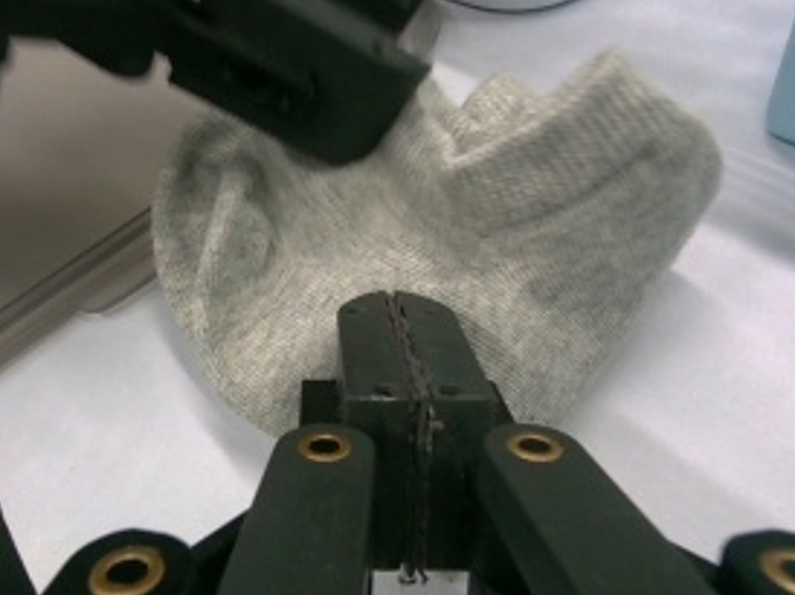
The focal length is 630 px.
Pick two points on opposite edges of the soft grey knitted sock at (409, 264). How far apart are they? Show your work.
True size ≈ 8.7 cm
Opposite edges: (172, 303), (696, 219)
Apparent size = √((696 − 172)² + (303 − 219)²) = 531 px
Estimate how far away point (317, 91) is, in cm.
9.7
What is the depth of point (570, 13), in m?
0.183
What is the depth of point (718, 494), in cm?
9.9
